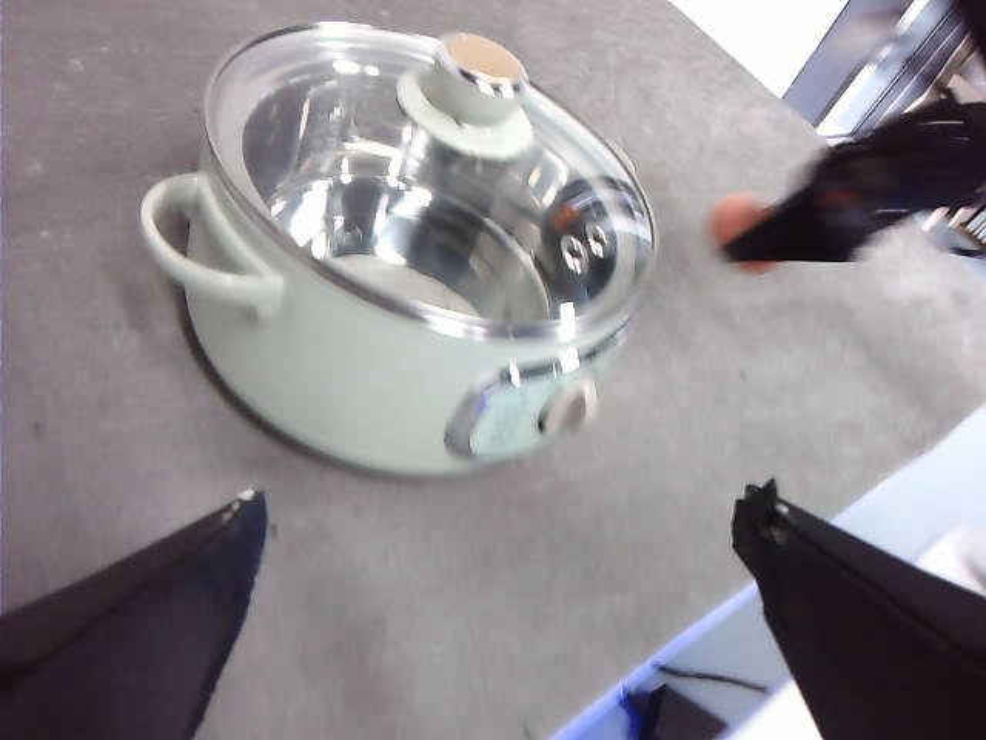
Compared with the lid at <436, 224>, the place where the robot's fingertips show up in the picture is lower.
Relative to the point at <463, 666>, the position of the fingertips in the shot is higher.
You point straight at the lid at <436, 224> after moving 0.043 meters to the left and 0.003 meters up.
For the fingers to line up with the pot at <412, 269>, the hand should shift 0.063 meters to the left.
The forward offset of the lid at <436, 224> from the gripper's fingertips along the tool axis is 0.337 meters.
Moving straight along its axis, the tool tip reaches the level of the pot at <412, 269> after 0.352 meters.
